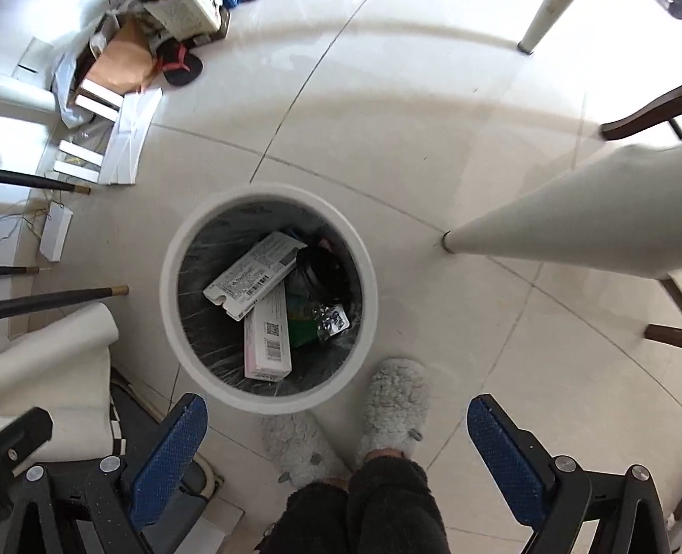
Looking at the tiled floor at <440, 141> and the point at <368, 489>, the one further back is the tiled floor at <440, 141>.
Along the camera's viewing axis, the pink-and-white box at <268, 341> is 363 millimeters out.
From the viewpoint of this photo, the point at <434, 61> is 550 millimeters away.
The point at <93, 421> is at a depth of 407 millimeters.
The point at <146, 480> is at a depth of 57 millimeters.
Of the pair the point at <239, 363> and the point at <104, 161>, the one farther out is the point at <104, 161>.
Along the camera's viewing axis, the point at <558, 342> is 532 millimeters out.
